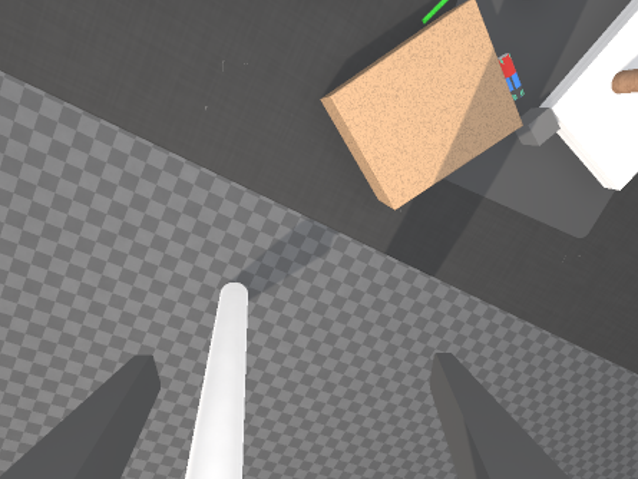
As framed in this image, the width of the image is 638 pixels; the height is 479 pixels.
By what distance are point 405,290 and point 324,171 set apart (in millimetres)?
984

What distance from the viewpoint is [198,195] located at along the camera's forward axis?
1123 millimetres

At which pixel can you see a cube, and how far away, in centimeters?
(536, 126), 43.2 centimeters

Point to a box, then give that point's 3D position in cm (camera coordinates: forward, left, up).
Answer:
(425, 106), at (37.6, -10.5, 13.1)

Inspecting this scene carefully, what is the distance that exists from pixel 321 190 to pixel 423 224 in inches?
5.54

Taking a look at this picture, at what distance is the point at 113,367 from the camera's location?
1.245 m

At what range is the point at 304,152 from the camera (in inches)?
16.89

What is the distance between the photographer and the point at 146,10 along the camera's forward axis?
0.365 metres

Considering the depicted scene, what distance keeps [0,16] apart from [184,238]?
842mm

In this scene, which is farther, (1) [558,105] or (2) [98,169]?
(2) [98,169]

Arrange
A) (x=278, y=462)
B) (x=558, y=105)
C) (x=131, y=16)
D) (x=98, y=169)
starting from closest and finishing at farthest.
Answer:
1. (x=131, y=16)
2. (x=558, y=105)
3. (x=98, y=169)
4. (x=278, y=462)

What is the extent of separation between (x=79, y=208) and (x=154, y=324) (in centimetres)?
42.5

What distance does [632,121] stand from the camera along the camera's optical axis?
455 millimetres

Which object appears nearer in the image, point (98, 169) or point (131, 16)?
point (131, 16)

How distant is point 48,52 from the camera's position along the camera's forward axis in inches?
14.21

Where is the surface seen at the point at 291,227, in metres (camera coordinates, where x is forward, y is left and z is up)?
(1.200, 0.087, 0.039)

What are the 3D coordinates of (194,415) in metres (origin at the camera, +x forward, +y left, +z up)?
(1.353, 0.458, -0.645)

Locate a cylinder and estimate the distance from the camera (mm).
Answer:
(635, 81), 409 mm

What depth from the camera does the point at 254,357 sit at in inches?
52.04

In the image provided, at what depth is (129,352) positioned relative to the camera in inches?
48.72

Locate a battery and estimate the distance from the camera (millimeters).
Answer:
[511,76], 426 millimeters
